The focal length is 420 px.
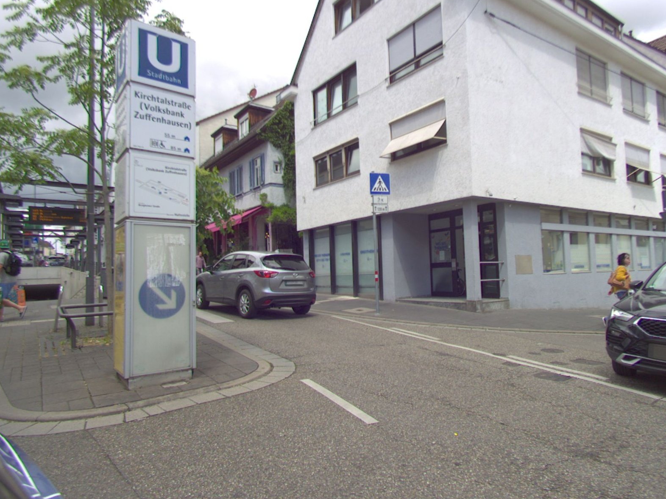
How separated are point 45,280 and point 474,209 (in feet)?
109

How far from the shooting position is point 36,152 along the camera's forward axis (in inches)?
265

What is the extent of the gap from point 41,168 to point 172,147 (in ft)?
11.2

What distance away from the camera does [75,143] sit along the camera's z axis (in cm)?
852

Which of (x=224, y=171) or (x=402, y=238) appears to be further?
(x=402, y=238)

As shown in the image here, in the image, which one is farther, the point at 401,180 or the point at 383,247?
the point at 383,247

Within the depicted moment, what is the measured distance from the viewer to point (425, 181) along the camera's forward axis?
11.8 metres

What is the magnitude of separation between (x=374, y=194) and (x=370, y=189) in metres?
2.48

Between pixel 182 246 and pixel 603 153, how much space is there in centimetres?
1568

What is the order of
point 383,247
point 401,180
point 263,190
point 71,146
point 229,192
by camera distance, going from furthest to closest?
point 263,190 → point 383,247 → point 401,180 → point 71,146 → point 229,192

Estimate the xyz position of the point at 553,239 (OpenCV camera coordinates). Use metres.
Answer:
(7.19, -0.30, 13.46)

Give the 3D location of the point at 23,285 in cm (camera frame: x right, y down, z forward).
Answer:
(-729, 82, 1034)

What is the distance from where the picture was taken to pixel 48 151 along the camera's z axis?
705 cm

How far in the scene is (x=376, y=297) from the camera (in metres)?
13.8

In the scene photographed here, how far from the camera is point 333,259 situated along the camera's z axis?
16127 millimetres

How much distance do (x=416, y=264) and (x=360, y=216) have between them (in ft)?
8.39

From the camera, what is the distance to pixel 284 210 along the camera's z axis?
20.5 m

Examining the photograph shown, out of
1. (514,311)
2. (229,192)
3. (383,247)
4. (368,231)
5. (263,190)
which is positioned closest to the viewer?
(229,192)

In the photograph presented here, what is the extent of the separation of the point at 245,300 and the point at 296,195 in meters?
8.31

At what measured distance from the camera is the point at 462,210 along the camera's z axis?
13.1 metres

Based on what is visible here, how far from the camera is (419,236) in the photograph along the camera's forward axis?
14.1 m

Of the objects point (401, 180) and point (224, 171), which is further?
point (401, 180)

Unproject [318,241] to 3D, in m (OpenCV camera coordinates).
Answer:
(-0.58, -0.33, 17.18)
